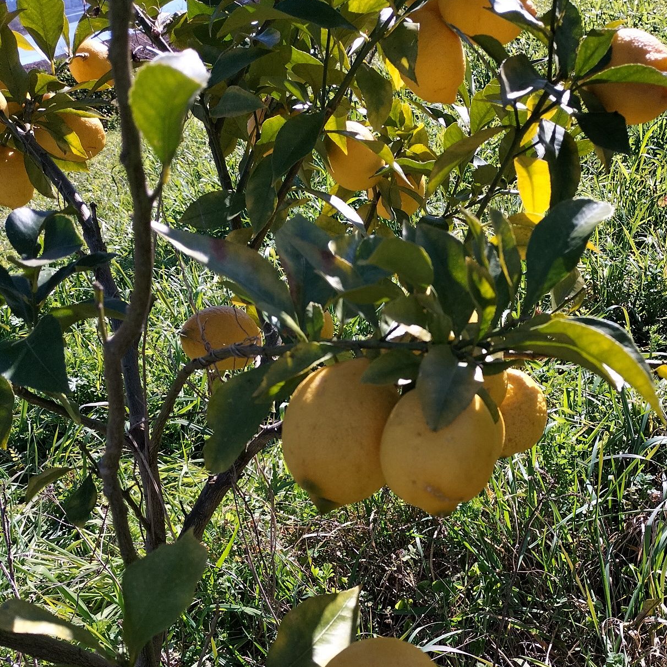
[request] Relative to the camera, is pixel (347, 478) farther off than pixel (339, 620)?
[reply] No
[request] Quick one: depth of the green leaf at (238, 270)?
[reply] 693 millimeters
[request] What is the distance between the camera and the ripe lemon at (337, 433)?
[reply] 643 millimeters
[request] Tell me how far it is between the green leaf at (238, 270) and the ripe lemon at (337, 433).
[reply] 122 millimeters
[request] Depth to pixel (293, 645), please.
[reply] 735 millimeters
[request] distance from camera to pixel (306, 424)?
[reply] 645 millimeters
